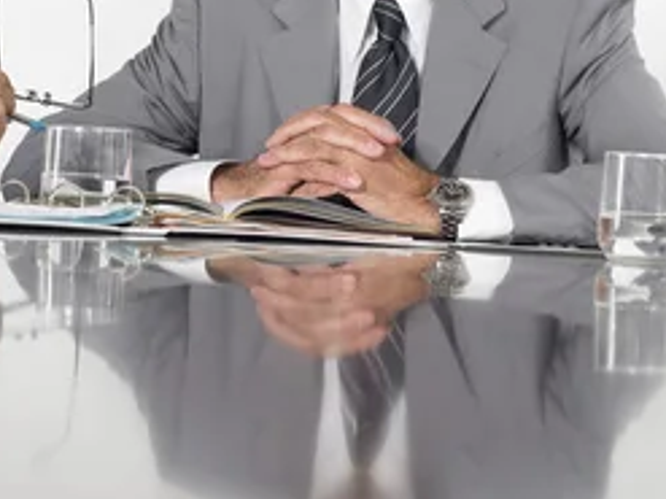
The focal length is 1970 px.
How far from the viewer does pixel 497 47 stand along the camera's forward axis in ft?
9.71

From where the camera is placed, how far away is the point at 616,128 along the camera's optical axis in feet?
9.52

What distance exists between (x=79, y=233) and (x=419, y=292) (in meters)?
0.81

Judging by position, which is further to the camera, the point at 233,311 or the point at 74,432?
the point at 233,311

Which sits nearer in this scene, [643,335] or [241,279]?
[643,335]

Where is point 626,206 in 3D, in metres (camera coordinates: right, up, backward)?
(0.27, 0.04, -1.83)

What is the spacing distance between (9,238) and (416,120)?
1.25 metres

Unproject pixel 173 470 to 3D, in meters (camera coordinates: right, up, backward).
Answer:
(-0.04, -0.05, -0.47)

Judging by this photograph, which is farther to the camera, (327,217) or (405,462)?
(327,217)

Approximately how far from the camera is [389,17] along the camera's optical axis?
304 centimetres

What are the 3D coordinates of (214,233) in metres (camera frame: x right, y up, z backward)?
(-0.12, 0.02, -1.95)

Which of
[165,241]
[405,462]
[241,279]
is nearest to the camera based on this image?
[405,462]

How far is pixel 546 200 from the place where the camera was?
251 centimetres

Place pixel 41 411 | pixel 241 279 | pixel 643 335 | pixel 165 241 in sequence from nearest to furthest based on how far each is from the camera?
pixel 41 411, pixel 643 335, pixel 241 279, pixel 165 241

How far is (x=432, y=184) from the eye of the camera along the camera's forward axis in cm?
259

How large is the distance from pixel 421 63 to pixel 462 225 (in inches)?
24.1

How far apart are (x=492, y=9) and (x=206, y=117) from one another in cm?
49

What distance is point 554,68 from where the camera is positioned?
2989 millimetres

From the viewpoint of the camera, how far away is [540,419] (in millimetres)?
603

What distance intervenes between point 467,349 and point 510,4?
7.28 ft

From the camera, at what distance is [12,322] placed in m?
0.93

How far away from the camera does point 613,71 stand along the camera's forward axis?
299 cm

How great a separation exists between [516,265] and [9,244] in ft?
1.40
